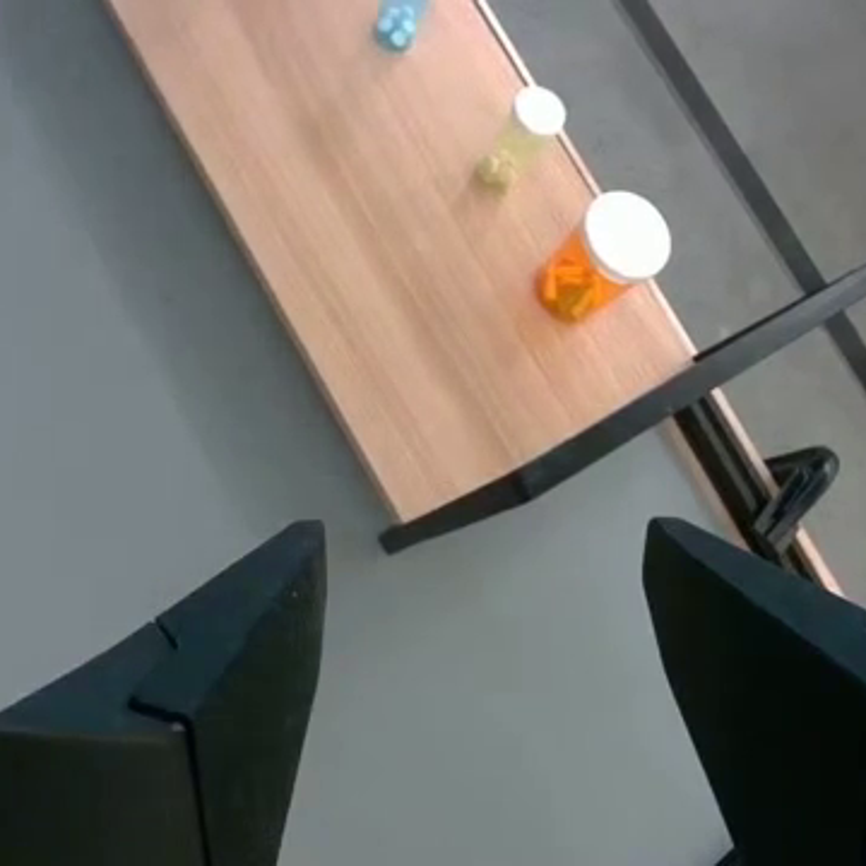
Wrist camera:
Viewed in portrait after an anticlockwise quarter-turn, does the orange bottle located at x=614, y=253 lie toward the top or bottom?
top
If someone said the camera shows the orange bottle located at x=614, y=253 on the gripper's left, would you disagree or agree?
disagree
